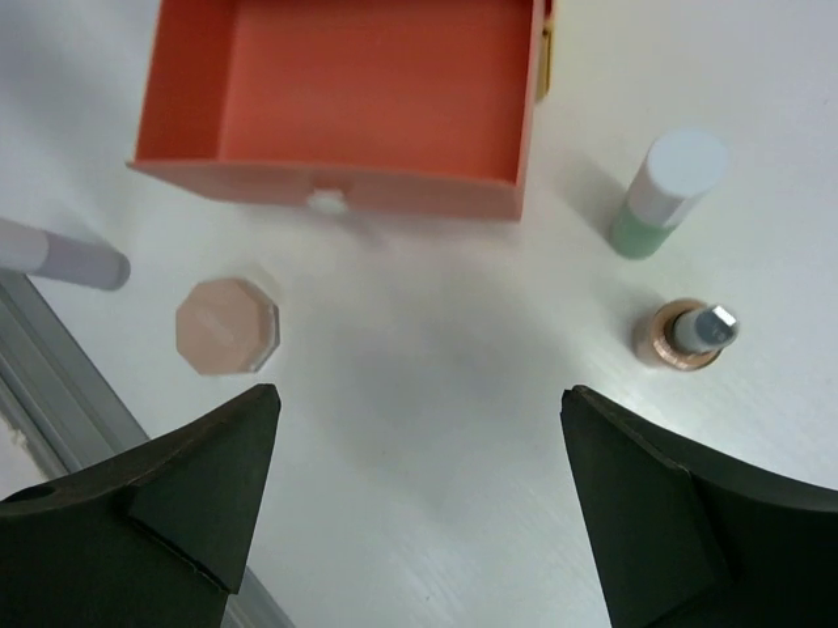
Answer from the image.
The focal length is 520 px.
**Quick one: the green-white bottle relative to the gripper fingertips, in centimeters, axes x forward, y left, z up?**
[5.5, -10.5, 8.4]

